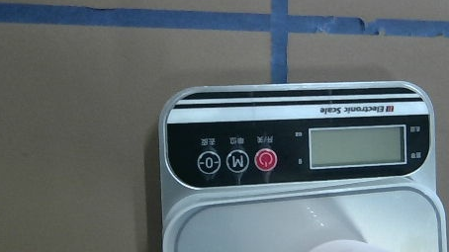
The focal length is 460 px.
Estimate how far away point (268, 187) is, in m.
0.239
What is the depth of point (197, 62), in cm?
25.0
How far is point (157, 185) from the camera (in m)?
0.248
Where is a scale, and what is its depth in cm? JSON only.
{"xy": [277, 170], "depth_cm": 24.0}
